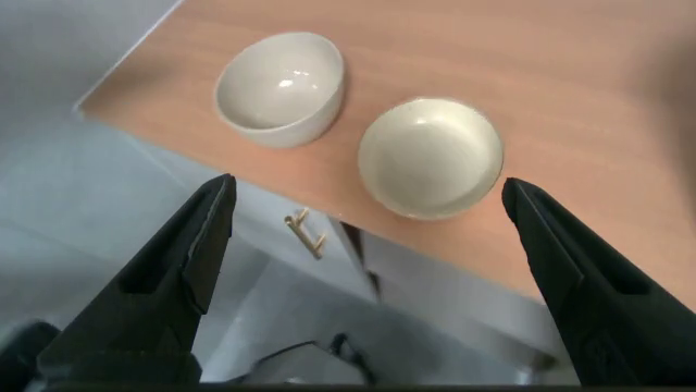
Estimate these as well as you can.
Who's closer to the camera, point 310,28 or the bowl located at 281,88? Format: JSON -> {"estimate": "bowl located at 281,88"}
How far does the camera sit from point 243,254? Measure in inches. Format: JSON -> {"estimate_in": 40.9}
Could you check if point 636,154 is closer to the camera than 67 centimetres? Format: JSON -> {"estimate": true}
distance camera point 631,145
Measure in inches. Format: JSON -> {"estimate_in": 13.9}
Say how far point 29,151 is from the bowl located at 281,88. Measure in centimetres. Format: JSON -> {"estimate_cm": 39.3}
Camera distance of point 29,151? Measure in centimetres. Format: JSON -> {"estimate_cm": 52.3}
